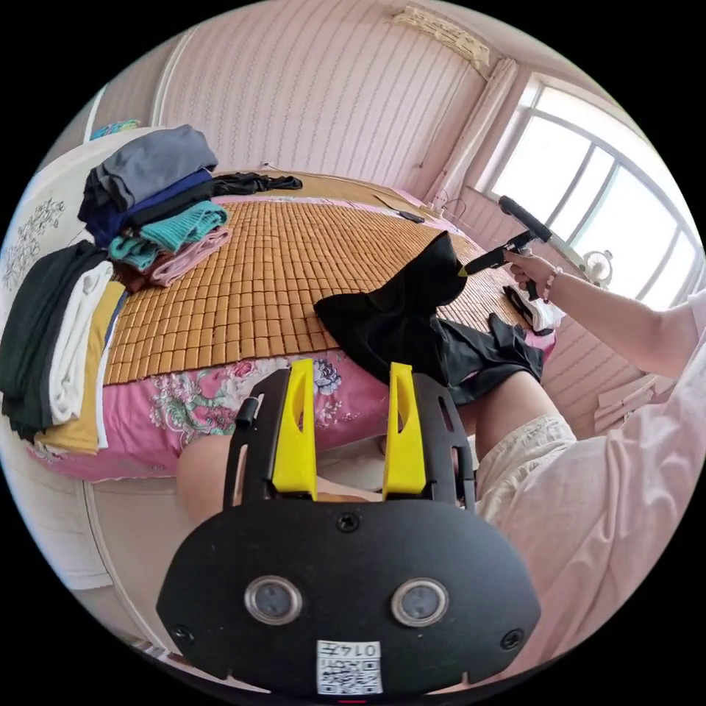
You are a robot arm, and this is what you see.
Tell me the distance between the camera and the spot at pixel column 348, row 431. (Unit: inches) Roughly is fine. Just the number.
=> 19
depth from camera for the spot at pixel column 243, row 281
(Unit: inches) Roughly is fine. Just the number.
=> 21
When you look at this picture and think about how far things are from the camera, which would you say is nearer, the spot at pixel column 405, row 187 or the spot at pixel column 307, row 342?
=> spot at pixel column 307, row 342
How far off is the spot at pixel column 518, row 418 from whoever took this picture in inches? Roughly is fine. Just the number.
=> 17
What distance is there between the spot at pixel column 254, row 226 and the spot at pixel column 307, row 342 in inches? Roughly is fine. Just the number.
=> 27
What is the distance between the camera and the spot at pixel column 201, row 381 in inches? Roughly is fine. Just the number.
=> 14
